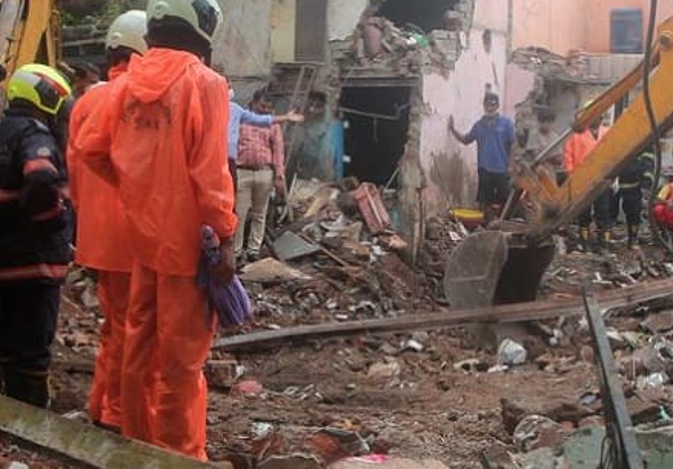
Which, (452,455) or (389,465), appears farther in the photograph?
(452,455)

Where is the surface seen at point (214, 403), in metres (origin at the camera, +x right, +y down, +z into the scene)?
(-0.74, 1.02, 6.28)

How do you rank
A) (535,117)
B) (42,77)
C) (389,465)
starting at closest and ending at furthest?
1. (389,465)
2. (42,77)
3. (535,117)

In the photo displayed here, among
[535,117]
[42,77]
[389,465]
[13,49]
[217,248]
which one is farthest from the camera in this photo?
[535,117]

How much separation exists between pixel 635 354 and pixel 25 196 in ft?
16.5

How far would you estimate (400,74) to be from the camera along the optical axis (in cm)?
1474

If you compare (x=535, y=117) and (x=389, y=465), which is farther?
(x=535, y=117)

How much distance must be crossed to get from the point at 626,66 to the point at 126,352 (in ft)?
56.1

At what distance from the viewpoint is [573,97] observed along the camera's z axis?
18.4 meters

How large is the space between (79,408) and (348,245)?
21.2 ft

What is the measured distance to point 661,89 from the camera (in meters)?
5.92

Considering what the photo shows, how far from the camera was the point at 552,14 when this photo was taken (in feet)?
63.2

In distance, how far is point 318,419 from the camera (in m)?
6.00

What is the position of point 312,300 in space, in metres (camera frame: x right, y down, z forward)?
(-0.23, 0.64, 10.11)

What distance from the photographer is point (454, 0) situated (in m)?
17.7

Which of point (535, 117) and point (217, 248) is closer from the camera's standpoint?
point (217, 248)

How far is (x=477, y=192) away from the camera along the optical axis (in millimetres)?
15039

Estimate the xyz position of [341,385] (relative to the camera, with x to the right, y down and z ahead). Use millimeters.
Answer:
(38, 1068, 7368)

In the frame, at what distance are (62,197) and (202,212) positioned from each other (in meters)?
1.01

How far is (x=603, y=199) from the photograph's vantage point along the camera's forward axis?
14.0 metres

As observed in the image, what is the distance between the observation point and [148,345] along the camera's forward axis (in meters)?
4.00

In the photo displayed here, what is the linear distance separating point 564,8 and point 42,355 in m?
17.4

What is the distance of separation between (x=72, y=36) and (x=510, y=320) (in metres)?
9.47
